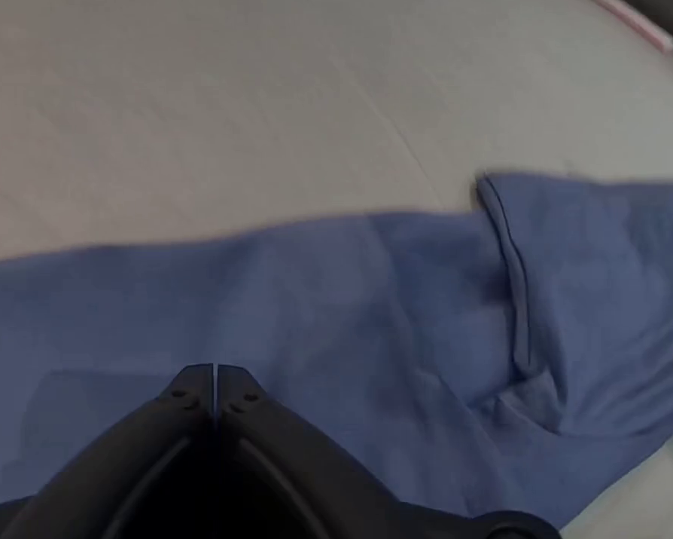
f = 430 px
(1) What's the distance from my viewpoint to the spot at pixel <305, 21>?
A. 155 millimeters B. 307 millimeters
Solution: B. 307 millimeters
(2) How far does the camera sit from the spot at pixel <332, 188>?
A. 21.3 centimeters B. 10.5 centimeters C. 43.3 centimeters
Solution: A. 21.3 centimeters
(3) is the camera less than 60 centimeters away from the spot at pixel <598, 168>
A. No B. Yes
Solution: B. Yes
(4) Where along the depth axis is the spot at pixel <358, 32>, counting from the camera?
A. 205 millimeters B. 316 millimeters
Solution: B. 316 millimeters
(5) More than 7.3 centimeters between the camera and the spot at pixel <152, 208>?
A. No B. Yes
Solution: B. Yes
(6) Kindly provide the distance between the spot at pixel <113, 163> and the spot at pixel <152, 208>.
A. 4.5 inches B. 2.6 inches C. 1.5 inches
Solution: C. 1.5 inches
